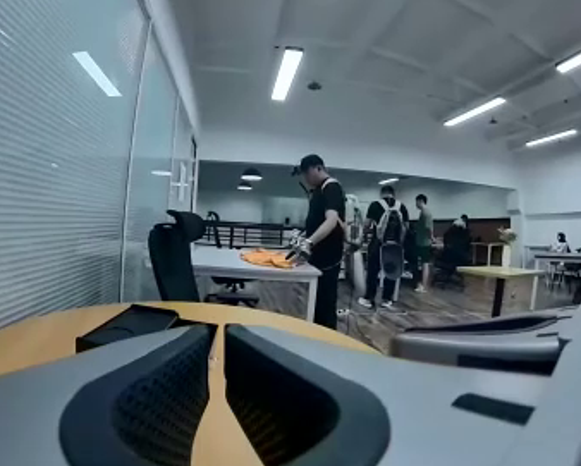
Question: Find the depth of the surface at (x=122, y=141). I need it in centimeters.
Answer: 108.3 centimeters or so.

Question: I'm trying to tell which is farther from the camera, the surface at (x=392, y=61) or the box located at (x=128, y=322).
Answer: The farther one is the surface at (x=392, y=61).

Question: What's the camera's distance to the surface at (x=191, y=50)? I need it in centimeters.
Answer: 271.0 centimeters.

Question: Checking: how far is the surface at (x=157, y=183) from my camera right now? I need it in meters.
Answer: Maybe 1.800 meters.

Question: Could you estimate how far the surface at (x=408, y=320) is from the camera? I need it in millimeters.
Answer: Roughly 3091 millimeters from the viewpoint.

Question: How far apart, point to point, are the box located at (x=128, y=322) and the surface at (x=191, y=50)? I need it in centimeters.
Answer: The distance is about 350.9 centimeters.

